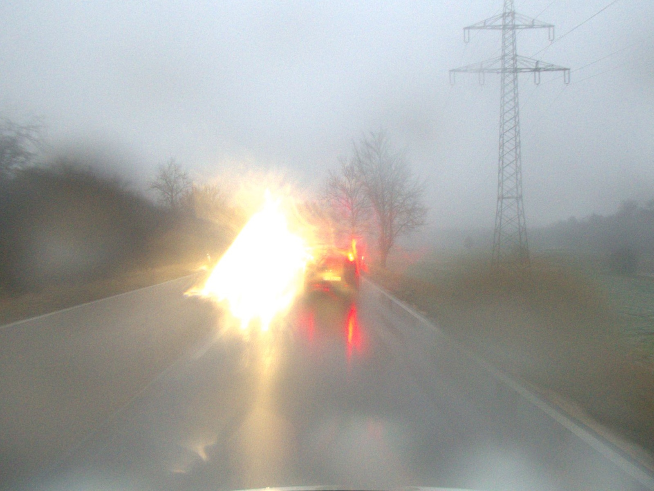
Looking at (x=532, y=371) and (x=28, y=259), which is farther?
(x=28, y=259)

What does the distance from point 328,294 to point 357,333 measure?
4.37 feet

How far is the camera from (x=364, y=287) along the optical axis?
60.6ft

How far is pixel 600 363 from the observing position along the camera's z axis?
8380mm

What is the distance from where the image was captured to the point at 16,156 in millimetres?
23129

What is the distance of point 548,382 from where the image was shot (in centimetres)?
742

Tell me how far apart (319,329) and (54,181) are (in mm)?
14995

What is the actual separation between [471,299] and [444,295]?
2.03 metres

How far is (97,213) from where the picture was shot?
3072 cm

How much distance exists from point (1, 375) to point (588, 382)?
6.59 m

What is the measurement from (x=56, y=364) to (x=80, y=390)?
132cm

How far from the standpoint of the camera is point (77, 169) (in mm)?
27664

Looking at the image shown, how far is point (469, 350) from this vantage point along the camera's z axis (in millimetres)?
9527

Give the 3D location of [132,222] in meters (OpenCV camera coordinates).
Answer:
(-10.43, -1.17, 35.44)

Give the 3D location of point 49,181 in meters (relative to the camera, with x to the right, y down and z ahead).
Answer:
(-11.55, -2.53, 27.52)

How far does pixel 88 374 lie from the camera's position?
771 cm

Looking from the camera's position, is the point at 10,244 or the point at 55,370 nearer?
the point at 55,370

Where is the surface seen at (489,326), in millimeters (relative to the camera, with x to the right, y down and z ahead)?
(2984, 1419, 12066)

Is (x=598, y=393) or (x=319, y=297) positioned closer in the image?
(x=598, y=393)

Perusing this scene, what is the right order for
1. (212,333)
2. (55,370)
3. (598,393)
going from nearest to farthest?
1. (598,393)
2. (55,370)
3. (212,333)

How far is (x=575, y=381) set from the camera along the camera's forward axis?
7.35 m

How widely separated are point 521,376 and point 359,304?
10.7 metres

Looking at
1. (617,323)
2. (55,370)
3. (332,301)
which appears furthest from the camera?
(617,323)
